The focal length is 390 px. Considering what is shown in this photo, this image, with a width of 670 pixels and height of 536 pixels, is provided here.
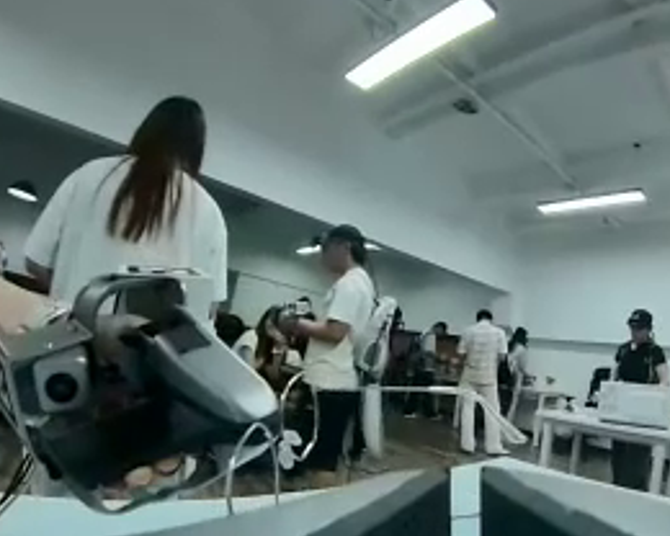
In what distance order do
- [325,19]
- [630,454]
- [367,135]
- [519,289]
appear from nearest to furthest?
[630,454] < [325,19] < [367,135] < [519,289]

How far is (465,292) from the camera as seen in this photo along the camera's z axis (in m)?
5.909

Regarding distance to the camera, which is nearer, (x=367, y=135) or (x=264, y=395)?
(x=264, y=395)

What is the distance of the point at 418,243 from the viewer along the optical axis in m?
4.857

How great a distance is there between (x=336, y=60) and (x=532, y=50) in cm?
196.4

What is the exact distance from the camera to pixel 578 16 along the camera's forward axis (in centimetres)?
233.9

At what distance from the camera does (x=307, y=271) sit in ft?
18.762

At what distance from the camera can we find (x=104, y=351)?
23.3 cm

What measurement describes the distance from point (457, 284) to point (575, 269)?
188.2 centimetres

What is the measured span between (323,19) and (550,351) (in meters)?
5.114

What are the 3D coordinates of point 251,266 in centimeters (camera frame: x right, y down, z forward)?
(-113.2, -1.9, 547.9)

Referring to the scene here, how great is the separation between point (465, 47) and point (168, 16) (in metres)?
2.654

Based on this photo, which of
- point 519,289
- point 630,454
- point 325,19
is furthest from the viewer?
point 519,289

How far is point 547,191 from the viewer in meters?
4.281

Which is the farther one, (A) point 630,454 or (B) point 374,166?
(B) point 374,166

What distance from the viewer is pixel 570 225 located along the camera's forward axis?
4.984 metres

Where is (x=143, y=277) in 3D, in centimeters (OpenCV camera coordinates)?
(-12.3, 0.5, 25.4)

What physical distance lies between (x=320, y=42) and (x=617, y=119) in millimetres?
3042

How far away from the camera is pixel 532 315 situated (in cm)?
535.1

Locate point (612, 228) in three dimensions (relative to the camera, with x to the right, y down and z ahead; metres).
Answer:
(3.688, -0.590, 4.367)

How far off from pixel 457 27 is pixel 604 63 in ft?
4.653

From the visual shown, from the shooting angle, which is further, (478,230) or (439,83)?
(478,230)

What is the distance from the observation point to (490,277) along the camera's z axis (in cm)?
552.1
